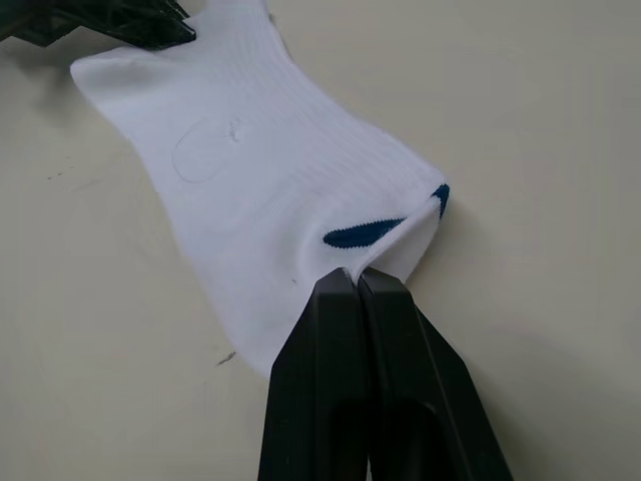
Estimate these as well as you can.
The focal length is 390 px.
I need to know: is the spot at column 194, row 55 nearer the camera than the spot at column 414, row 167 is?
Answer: No.
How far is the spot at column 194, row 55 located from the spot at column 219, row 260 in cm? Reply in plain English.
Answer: approx 12.2 centimeters
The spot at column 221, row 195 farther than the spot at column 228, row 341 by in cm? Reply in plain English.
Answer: Around 2.8 centimeters deeper.
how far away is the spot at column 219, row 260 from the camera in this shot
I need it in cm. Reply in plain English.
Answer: Somewhere near 12.7 centimeters.
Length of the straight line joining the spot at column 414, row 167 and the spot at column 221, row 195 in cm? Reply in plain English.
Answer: It's about 6.8 centimeters.
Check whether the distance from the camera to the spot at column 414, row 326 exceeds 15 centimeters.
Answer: No.
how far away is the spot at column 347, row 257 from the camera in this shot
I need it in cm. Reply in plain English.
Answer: The camera is 10.9 centimeters from the spot at column 347, row 257.
